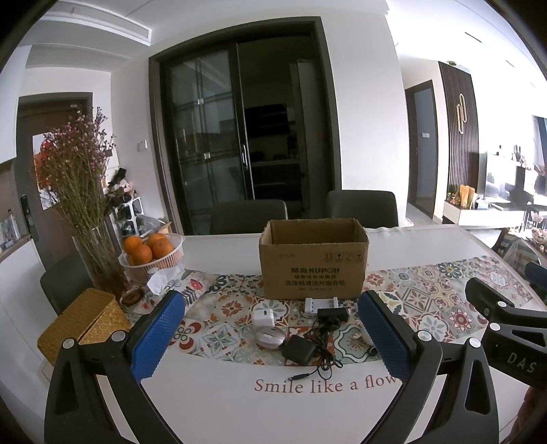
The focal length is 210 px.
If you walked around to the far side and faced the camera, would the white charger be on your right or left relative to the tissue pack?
left
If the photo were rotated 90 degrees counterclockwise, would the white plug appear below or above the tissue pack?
above
